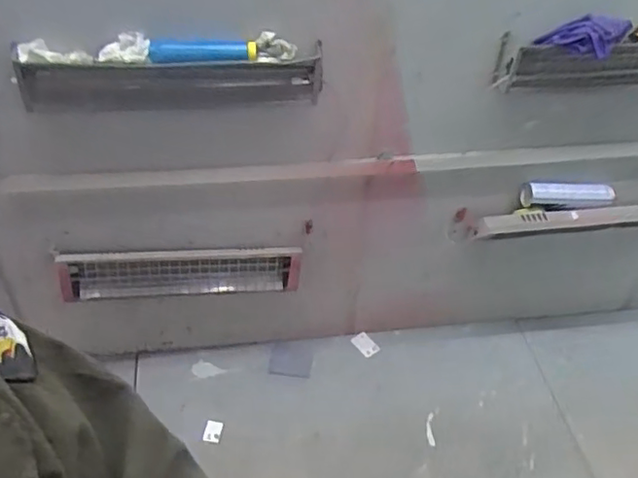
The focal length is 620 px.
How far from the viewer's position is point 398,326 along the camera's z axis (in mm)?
2070

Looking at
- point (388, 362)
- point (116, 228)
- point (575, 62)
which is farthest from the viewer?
point (388, 362)

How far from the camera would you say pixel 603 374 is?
195.8cm

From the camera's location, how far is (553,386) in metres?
1.912

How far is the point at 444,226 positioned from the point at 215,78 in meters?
0.795

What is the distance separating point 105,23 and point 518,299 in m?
1.499

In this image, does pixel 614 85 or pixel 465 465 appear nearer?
pixel 614 85

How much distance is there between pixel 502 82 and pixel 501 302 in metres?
0.882

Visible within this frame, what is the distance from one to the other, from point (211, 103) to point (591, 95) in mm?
927

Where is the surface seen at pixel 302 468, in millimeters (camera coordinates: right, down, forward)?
(-44, 624, 1685)

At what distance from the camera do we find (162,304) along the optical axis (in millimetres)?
1822

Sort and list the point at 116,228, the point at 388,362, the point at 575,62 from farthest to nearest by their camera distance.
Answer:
the point at 388,362
the point at 116,228
the point at 575,62

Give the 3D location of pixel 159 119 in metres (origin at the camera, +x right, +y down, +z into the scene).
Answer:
(-0.357, -0.267, 1.394)

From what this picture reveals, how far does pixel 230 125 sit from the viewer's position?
57.38 inches

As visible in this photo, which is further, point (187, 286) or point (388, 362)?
point (388, 362)

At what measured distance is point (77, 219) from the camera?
1.616 m

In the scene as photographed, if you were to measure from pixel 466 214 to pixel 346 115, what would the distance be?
488 mm

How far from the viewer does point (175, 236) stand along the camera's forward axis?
165.7cm

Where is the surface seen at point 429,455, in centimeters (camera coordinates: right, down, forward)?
(30.5, 59.7, 171.5)

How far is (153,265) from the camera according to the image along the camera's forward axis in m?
1.568

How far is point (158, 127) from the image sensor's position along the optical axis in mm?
1409

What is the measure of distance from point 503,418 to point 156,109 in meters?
1.297

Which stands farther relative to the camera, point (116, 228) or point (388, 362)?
point (388, 362)
